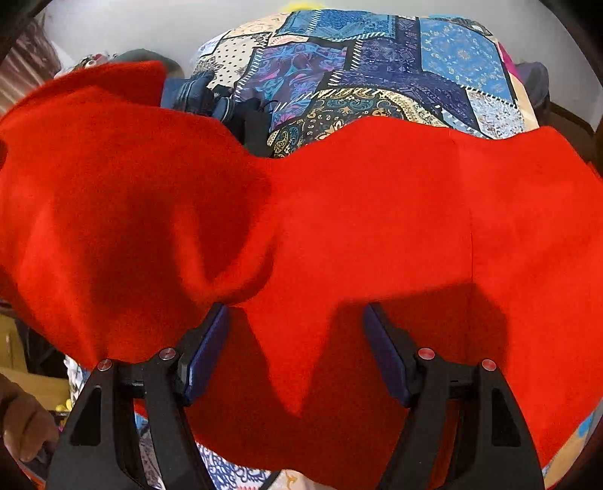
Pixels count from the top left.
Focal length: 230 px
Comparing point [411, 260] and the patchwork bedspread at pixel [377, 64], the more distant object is the patchwork bedspread at pixel [377, 64].
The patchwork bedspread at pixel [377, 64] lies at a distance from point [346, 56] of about 5.4 cm.
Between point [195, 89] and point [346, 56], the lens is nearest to point [195, 89].
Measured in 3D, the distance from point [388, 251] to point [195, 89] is 25.0 cm.
